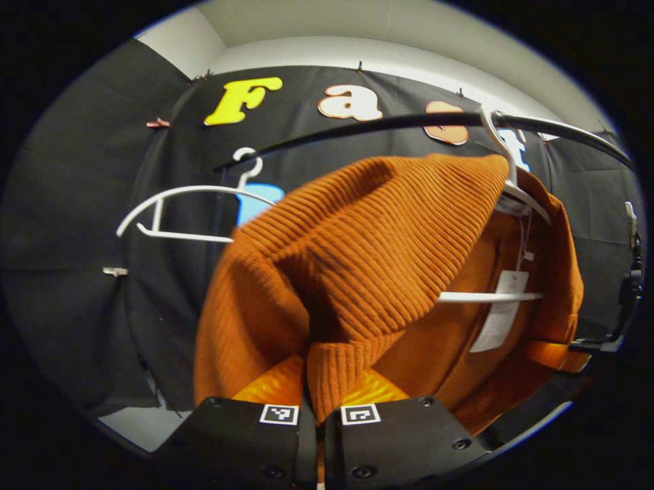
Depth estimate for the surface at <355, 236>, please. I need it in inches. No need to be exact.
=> The camera's distance to the surface at <355, 236> comes out to 3 inches.
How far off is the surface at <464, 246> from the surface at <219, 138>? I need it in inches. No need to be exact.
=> Straight-line distance, the surface at <219, 138> to the surface at <464, 246>: 35 inches.
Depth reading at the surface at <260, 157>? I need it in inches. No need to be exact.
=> The surface at <260, 157> is at a depth of 13 inches.
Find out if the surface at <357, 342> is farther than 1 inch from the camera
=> yes
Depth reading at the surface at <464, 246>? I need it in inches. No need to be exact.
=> The camera sees the surface at <464, 246> at a depth of 3 inches.
